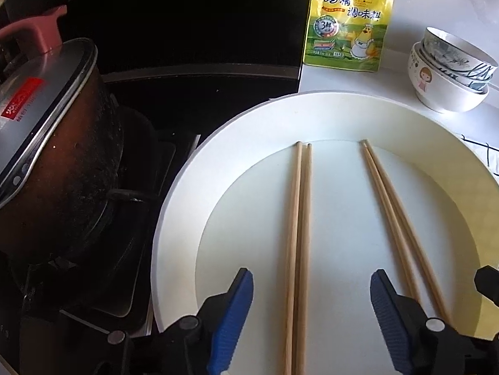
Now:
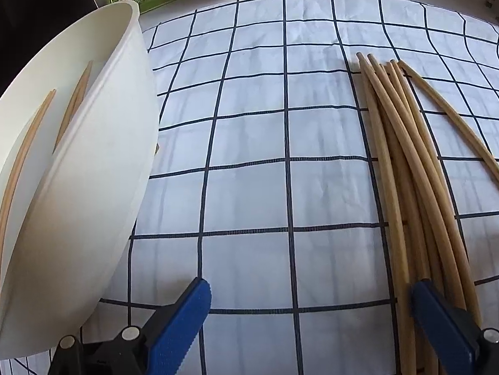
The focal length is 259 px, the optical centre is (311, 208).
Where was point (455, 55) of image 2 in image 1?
out of view
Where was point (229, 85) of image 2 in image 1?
hidden
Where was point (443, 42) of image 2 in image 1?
out of view
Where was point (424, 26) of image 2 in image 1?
out of view
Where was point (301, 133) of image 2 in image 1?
out of view
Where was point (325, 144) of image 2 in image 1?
out of view
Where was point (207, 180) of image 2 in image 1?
hidden
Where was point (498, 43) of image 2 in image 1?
out of view
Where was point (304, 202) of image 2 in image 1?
out of view
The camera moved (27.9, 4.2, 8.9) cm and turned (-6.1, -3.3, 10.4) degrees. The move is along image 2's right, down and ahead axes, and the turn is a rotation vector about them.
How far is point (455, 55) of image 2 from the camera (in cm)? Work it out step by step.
Same point in image 1: out of view, so can't triangulate
Depth by eye ≈ 19.0 cm
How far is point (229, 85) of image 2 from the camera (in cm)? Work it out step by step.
Same point in image 1: hidden, so can't triangulate
Depth by eye ≈ 16.3 cm
